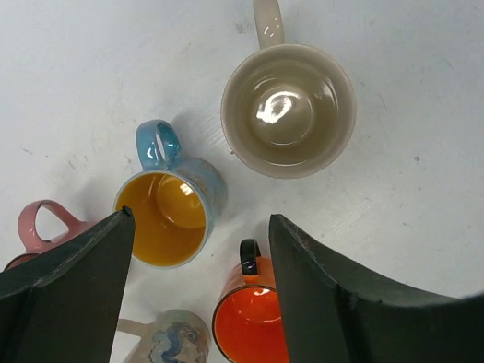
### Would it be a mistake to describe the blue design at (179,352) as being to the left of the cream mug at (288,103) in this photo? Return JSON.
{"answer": "no"}

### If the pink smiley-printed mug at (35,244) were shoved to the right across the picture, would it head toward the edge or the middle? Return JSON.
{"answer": "the middle"}

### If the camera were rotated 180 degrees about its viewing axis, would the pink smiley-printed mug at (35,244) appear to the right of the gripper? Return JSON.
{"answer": "yes"}

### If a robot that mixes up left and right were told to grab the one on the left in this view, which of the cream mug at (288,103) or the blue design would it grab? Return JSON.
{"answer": "the cream mug"}

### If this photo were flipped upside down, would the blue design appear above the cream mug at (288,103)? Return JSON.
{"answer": "yes"}

